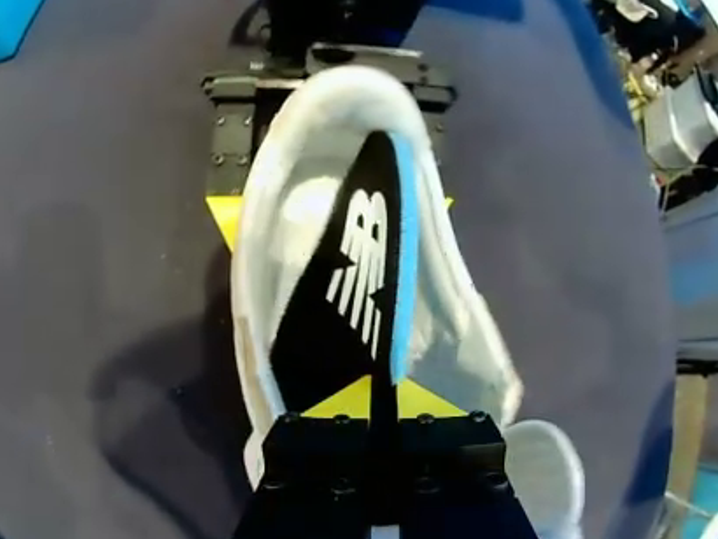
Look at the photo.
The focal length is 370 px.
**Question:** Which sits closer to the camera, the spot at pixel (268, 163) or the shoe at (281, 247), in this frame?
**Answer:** The spot at pixel (268, 163)

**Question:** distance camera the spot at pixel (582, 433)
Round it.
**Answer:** Roughly 24 centimeters

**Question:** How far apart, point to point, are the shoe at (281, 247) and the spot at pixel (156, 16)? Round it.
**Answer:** Roughly 24 centimeters

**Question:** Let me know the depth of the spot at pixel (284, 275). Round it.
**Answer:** Roughly 14 centimeters

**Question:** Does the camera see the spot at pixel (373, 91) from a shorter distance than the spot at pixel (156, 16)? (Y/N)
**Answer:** Y

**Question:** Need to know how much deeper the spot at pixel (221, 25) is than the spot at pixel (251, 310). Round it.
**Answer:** Roughly 9 centimeters

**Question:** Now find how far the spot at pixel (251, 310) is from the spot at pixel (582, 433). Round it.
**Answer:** Roughly 27 centimeters

